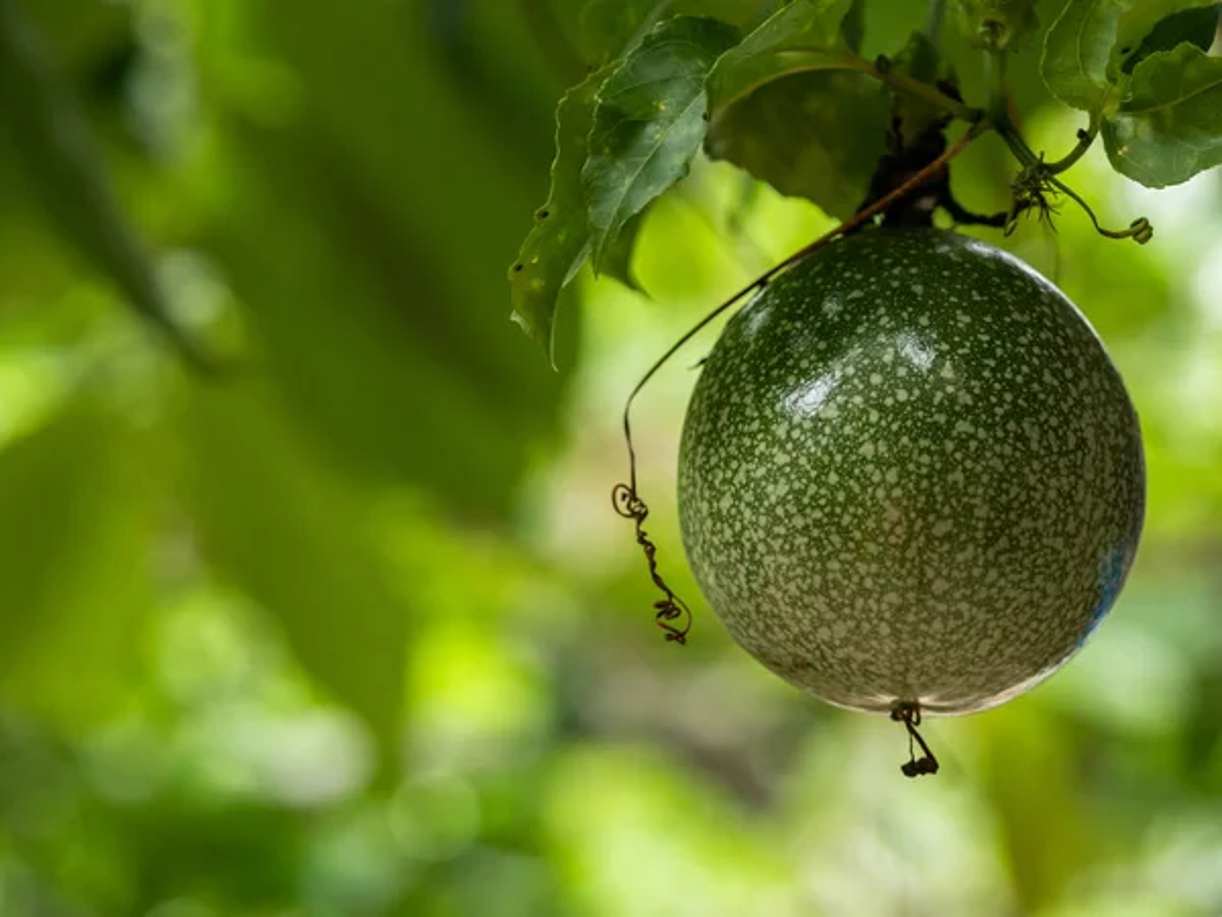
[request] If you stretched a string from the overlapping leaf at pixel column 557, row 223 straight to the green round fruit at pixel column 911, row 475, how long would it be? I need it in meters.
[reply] 0.057 m
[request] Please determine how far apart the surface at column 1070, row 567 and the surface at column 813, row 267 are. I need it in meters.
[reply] 0.055 m
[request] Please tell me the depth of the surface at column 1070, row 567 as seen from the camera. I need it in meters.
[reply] 0.307 m
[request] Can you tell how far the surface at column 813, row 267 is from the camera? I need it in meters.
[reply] 0.320 m
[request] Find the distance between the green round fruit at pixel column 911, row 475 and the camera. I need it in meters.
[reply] 0.299 m
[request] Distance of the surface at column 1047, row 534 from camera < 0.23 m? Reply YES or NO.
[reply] NO
